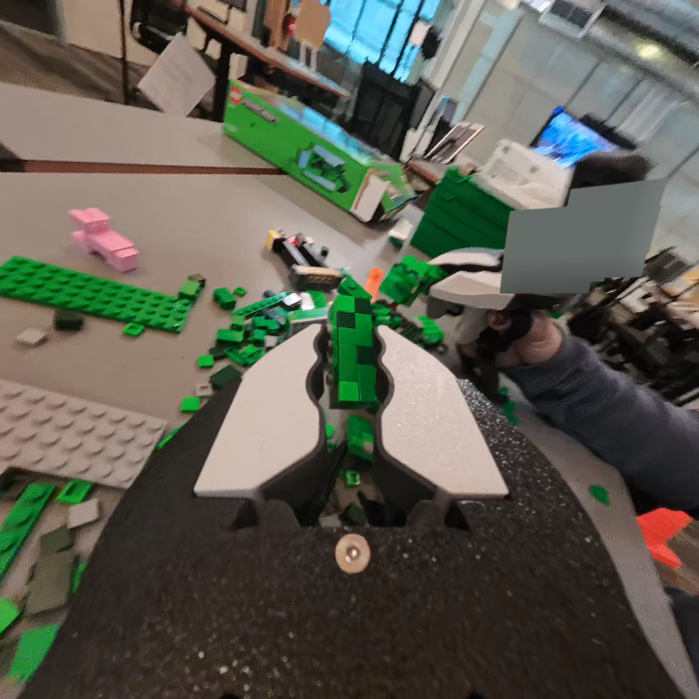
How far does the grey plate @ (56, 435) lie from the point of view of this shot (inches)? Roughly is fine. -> 5in.
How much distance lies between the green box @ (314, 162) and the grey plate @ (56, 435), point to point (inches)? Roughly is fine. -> 20in.
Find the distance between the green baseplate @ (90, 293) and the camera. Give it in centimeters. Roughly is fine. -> 18cm.
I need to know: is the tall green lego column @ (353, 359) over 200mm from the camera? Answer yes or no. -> No.
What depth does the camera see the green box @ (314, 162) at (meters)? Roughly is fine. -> 0.48m.
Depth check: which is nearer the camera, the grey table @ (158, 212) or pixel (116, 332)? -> Pixel (116, 332).
